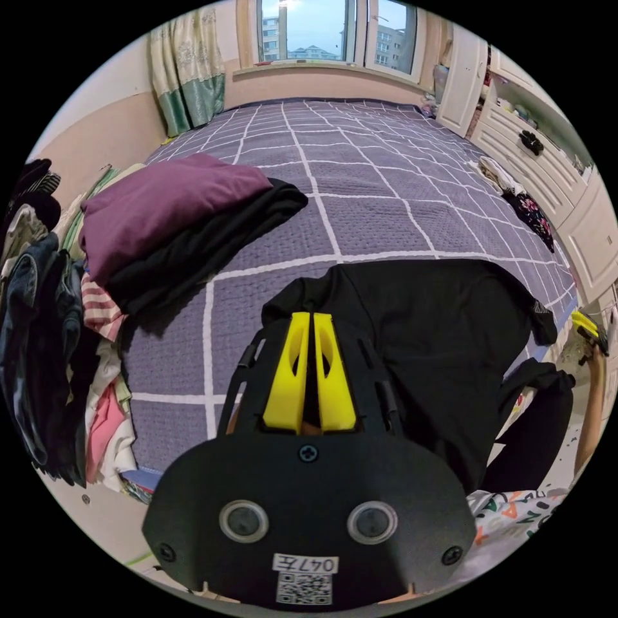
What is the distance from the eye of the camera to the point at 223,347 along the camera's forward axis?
186mm

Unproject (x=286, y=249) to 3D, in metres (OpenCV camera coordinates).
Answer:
(-0.033, -0.087, 0.239)

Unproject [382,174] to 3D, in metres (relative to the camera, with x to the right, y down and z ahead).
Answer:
(0.177, -0.339, 0.345)

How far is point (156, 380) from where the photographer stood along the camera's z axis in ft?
0.54

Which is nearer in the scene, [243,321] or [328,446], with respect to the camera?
[328,446]

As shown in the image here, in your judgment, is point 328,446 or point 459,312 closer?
point 328,446

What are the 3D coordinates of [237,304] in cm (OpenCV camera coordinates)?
(-8.8, -1.0, 20.7)

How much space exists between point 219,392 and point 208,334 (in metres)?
0.07

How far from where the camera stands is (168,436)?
0.14m

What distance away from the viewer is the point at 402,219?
279 millimetres

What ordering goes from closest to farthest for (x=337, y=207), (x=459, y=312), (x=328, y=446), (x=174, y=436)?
(x=328, y=446)
(x=174, y=436)
(x=459, y=312)
(x=337, y=207)

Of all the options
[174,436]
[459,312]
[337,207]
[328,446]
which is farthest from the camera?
[337,207]

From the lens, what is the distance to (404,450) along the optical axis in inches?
1.76

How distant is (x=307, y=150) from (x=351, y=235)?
35.1 centimetres

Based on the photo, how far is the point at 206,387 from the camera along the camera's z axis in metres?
0.17

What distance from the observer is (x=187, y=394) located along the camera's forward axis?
16.2 centimetres

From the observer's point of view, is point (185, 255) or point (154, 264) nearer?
point (154, 264)

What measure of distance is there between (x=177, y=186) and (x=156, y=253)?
8.3cm

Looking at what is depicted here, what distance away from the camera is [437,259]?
0.821 feet

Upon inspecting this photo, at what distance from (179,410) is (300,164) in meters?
0.50

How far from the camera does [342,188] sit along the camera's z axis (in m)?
0.30

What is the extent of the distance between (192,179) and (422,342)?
35.0cm

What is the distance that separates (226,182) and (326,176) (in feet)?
0.72
